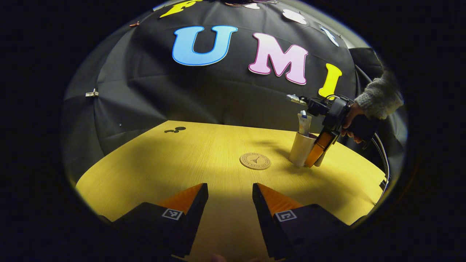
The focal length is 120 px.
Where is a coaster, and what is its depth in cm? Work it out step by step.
Location: (255, 161)
Edge pixels: (239, 159), (270, 163)
Size in the image = sqrt((270 - 239)^2 + (163 - 159)^2) = 31 px
True size ≈ 9.0 cm
Depth = focal length * true size / size in the image = 120 * 9.0 / 31 = 34.8 cm
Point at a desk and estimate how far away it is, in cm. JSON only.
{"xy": [189, 160], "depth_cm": 28.9}
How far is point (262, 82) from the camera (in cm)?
55.0
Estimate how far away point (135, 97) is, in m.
0.46
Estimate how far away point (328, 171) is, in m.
0.26
